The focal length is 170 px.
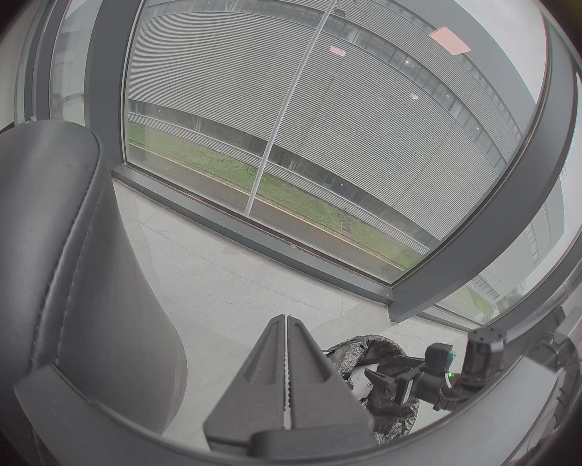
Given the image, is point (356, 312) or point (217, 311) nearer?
point (217, 311)

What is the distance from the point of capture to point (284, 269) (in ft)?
1.985

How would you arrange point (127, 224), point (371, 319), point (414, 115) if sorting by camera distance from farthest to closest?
point (371, 319) → point (127, 224) → point (414, 115)

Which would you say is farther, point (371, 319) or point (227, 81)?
point (371, 319)

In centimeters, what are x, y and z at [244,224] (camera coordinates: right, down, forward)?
(-17.3, -3.1, 61.7)

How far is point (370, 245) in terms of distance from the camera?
23.84 inches

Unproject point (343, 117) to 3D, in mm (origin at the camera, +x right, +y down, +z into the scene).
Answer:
(138, -300, 378)

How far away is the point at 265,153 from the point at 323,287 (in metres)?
0.506

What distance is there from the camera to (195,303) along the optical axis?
0.404 metres

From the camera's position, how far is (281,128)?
42.4cm

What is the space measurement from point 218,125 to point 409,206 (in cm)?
65.5

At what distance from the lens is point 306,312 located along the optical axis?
0.522m

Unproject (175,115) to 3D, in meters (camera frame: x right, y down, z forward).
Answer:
(-0.389, -0.397, 0.425)

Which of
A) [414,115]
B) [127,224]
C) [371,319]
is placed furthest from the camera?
[371,319]

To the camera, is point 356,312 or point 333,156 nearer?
point 333,156

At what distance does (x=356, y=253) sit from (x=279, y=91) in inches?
23.66

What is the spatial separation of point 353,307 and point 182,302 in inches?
22.87

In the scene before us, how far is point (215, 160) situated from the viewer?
20.16 inches

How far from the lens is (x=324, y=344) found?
46.8 cm

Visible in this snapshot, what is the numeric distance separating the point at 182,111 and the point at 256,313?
2.242 feet

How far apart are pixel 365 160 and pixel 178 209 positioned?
66.5 cm

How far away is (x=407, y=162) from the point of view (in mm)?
408

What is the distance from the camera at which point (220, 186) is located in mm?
571
